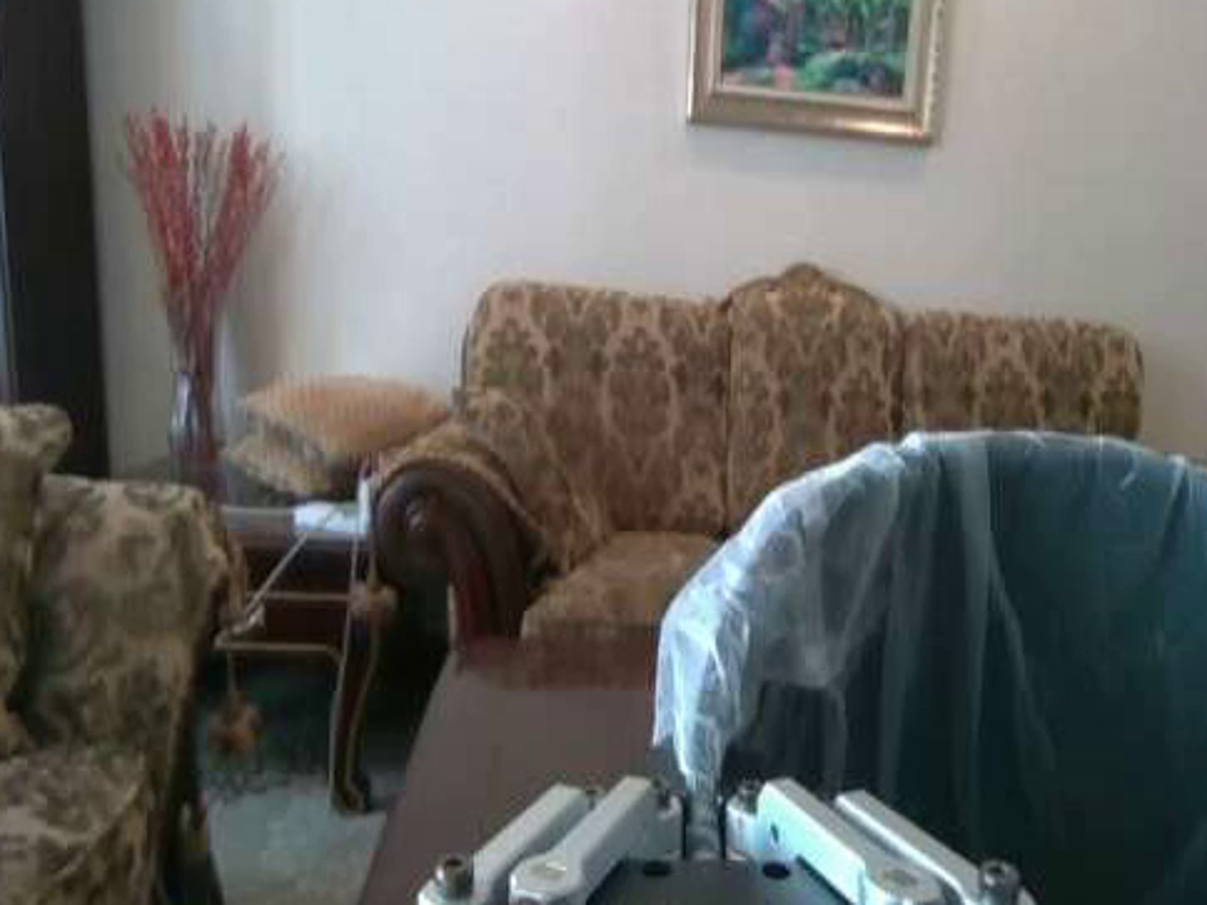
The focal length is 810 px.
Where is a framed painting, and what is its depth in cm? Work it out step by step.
Position in the image: (819, 11)
Edge pixels: (695, 8), (947, 19)
Size in the image = √((947 − 695)² + (19 − 8)²) = 252 px
Actual size ≈ 81.2 cm
Distance from the camera = focal length × actual size ÷ size in the image = 810 × 81.2 ÷ 252 = 261.0 cm
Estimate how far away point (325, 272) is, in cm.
255.9
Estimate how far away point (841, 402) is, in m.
2.42
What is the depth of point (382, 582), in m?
1.80
